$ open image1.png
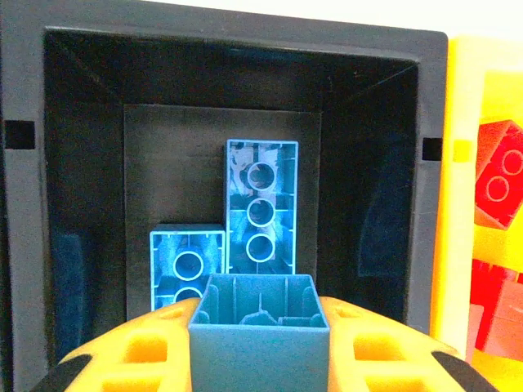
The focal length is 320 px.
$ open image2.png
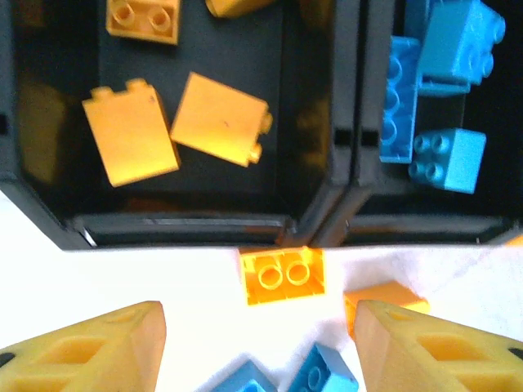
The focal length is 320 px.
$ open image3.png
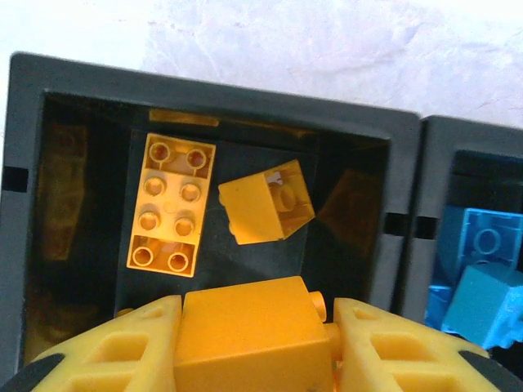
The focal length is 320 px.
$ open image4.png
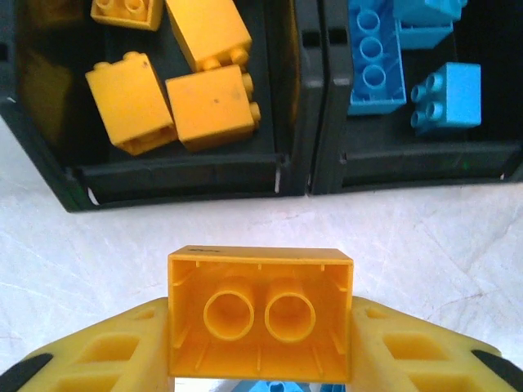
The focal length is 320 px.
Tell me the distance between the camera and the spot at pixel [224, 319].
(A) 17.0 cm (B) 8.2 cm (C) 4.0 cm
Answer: B
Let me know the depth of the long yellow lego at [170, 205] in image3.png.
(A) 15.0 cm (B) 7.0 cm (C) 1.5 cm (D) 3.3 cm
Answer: A
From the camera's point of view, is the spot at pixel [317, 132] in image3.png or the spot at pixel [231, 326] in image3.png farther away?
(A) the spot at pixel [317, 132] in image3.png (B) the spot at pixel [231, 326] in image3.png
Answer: A
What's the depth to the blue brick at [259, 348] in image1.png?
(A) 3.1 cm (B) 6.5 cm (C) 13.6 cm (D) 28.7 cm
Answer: B
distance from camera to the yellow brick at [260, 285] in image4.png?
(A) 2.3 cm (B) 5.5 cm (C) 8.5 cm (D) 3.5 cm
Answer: C
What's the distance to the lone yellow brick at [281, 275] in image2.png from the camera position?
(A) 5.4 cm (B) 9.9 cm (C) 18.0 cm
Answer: C
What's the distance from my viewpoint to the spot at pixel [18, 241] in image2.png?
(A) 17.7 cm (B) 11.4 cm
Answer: A
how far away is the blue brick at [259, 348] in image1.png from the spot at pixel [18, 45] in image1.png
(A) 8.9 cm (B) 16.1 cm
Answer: A
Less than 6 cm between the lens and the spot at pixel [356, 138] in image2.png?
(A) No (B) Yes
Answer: A
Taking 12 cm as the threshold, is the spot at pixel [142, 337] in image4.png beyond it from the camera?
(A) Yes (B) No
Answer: B
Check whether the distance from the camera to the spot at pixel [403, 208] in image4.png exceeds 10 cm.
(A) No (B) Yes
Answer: B
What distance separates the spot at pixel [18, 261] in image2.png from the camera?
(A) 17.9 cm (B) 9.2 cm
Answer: A
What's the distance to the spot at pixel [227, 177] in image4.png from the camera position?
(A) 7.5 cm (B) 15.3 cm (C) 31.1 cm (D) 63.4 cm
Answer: B
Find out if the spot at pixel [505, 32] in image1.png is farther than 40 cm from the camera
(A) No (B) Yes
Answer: A
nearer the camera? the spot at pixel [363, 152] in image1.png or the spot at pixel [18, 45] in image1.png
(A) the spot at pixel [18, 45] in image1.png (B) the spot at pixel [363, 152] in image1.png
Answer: A
